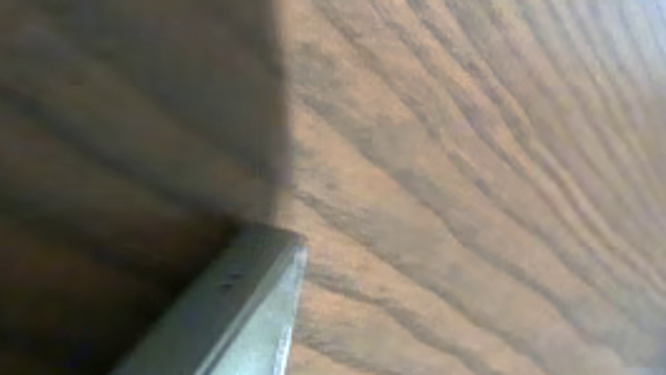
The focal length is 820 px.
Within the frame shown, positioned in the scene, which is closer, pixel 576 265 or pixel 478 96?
pixel 478 96

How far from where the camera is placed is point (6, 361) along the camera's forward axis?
0.087 meters

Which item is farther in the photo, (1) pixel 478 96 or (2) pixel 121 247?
(1) pixel 478 96

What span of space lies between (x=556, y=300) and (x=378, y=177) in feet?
0.463

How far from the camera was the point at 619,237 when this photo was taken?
12.10 inches

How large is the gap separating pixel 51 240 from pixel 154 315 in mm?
23

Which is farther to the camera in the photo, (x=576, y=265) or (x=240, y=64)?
(x=576, y=265)

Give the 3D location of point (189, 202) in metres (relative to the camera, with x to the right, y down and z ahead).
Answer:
(-0.019, 0.002, 0.106)

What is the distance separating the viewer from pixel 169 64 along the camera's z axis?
9.5 cm

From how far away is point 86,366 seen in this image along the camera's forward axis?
0.099m

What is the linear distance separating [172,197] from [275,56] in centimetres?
2.4

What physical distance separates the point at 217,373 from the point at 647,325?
361mm

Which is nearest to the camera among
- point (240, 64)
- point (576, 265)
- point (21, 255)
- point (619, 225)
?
point (21, 255)

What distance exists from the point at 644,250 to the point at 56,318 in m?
0.301

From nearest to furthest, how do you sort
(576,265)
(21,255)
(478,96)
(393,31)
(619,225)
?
(21,255)
(393,31)
(478,96)
(576,265)
(619,225)

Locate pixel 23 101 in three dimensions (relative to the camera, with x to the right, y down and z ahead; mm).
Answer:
(-31, -9, 79)

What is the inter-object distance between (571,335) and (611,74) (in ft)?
0.351

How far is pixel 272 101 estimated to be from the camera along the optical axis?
11.3 centimetres

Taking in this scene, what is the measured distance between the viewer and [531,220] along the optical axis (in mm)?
221

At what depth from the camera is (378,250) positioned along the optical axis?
15.6 centimetres

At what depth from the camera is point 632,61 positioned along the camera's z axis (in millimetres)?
246

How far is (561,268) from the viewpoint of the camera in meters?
0.260

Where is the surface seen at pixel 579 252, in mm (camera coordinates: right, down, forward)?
(76, 21, 271)
